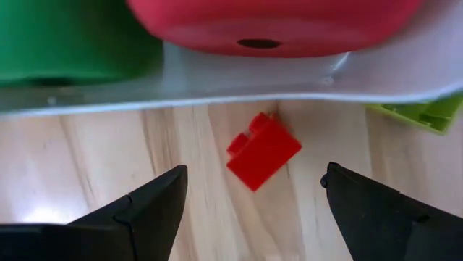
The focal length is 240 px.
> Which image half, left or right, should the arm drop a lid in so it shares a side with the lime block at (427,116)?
right
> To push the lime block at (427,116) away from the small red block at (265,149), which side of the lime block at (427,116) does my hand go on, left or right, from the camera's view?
left
